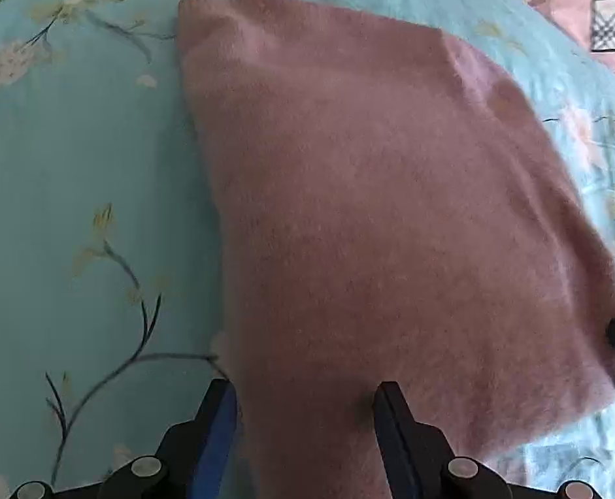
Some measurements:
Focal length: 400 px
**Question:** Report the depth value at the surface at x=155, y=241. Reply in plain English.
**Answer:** Approximately 19.0 cm.

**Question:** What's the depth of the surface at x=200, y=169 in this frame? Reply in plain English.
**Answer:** The surface at x=200, y=169 sits about 21.4 cm away.

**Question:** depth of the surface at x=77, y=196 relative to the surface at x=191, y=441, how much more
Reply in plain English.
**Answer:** Approximately 10.4 cm.

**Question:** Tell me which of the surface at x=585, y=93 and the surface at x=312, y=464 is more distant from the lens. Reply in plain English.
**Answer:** That's the surface at x=585, y=93.

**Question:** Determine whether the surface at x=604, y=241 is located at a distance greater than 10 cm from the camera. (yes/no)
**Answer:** Yes.

